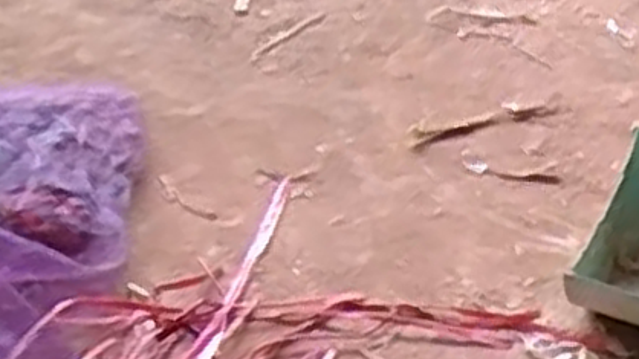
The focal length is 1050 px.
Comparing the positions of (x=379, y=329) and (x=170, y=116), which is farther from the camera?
(x=170, y=116)

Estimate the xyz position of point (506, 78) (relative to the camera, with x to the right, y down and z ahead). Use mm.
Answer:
(284, -153, 1585)

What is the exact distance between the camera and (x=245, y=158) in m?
1.405

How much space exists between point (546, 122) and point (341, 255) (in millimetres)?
429

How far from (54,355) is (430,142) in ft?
1.954

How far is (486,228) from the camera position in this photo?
1.304 m

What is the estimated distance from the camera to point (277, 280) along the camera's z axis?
3.962 ft

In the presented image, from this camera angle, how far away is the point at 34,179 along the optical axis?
1.260 metres

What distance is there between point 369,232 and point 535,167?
272mm

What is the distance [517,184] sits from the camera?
1.362m

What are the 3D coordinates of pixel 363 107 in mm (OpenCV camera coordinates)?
(62, -100, 1481)

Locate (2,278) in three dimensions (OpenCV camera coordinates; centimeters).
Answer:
(-33.6, 10.7, 114.5)

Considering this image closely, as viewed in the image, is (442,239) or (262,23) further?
(262,23)

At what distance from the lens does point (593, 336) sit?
1.142 m

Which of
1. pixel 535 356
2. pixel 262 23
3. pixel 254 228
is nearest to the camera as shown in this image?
pixel 535 356

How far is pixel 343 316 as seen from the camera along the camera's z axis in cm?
115.7

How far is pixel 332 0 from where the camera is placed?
1.760m

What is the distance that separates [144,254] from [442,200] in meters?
0.380

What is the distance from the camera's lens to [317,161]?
4.526ft

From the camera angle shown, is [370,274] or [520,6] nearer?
[370,274]

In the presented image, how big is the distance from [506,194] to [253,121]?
0.364 m

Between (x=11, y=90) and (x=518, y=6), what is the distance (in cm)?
82.6

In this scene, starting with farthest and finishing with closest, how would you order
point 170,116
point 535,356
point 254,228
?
1. point 170,116
2. point 254,228
3. point 535,356
